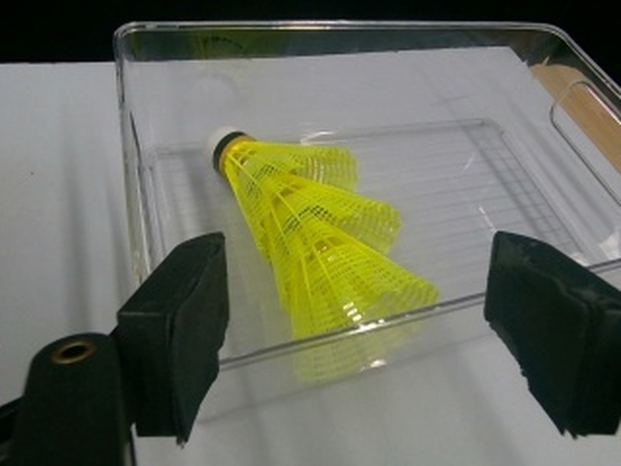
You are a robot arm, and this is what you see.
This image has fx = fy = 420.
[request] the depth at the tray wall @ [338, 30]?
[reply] 21.5 cm
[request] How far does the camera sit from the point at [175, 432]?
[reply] 7.0 cm
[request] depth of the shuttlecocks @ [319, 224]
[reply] 17.0 cm
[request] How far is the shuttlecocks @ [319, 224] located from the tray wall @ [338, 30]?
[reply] 11.0 cm
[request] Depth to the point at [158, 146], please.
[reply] 24.6 cm
